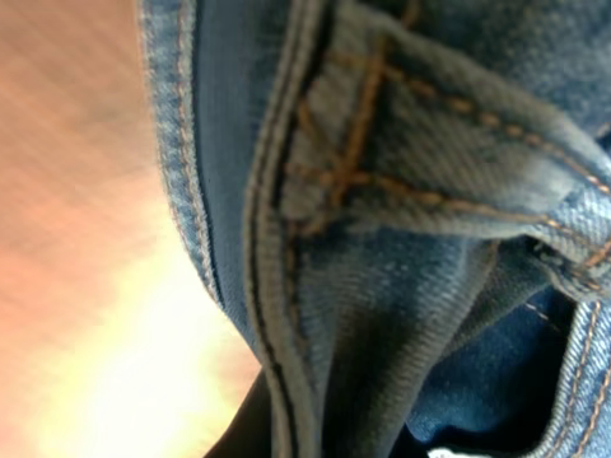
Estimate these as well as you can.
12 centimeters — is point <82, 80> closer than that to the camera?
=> Yes
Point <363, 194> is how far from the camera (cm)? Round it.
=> 6 centimeters
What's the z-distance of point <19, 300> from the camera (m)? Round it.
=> 0.12 meters
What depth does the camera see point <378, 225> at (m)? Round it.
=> 0.06 meters
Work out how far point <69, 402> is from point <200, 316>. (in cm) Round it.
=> 8 centimeters
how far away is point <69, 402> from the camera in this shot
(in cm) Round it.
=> 14 centimeters
